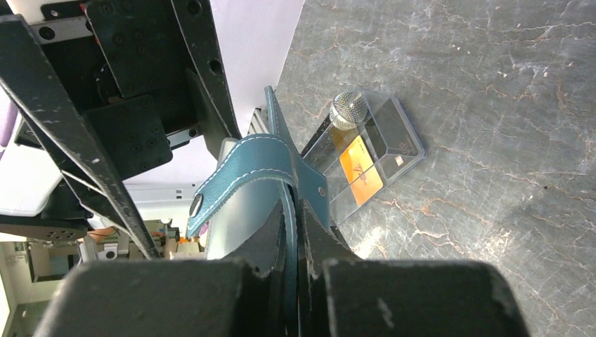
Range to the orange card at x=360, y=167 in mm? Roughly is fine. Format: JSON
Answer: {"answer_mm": 429}
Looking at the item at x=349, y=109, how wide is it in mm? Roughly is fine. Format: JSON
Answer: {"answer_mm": 52}
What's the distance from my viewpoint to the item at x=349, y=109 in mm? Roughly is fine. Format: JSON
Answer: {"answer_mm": 401}
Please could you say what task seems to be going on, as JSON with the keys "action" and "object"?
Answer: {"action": "gripping or handling", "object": "teal leather-like item with pale stitching"}
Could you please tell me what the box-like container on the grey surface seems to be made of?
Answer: It seems to be made of clear plastic.
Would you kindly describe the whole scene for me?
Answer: A dark gripper reaches in from the bottom, close to a teal, leather-like item with pale stitching. Beyond it, a see-through container holding an orange card sits beside a mesh-headed object that looks like a microphone, on a grey surface with crack-like veins. Black metal parts fill the upper left, and a blurry room can be seen behind them.
